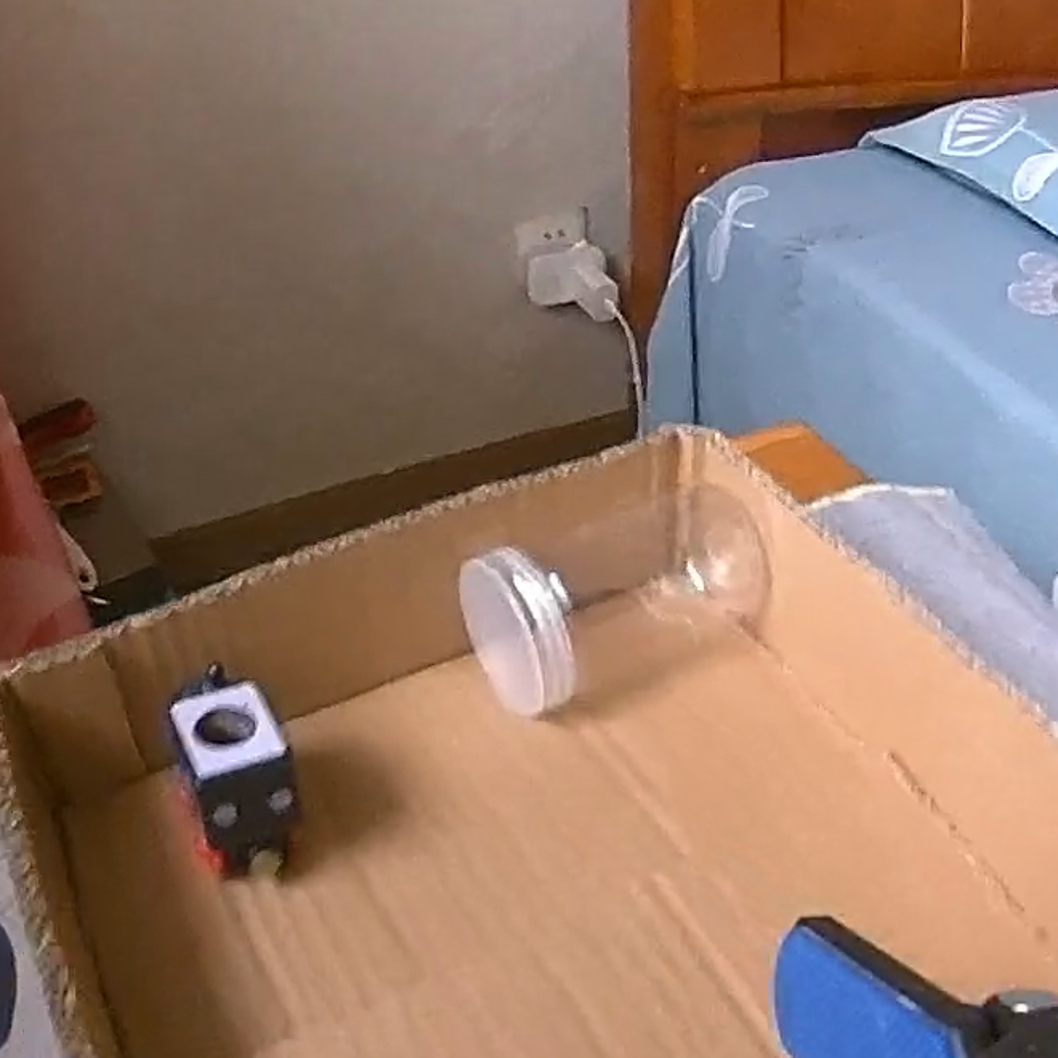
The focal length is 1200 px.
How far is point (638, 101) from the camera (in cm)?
107.2
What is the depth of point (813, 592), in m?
0.36
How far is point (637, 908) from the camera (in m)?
0.33
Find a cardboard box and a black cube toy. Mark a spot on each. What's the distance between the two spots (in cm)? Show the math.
Cardboard box: pixel (492, 1025), depth ~ 30.2 cm
Black cube toy: pixel (234, 757), depth ~ 31.5 cm
Difference across the image ~ 9.8 cm
Depth difference = 31.5 - 30.2 = 1.3 cm
Total distance = sqrt(difference across the image**2 + depth difference**2) = sqrt(9.8**2 + 1.3**2) = 9.9 cm
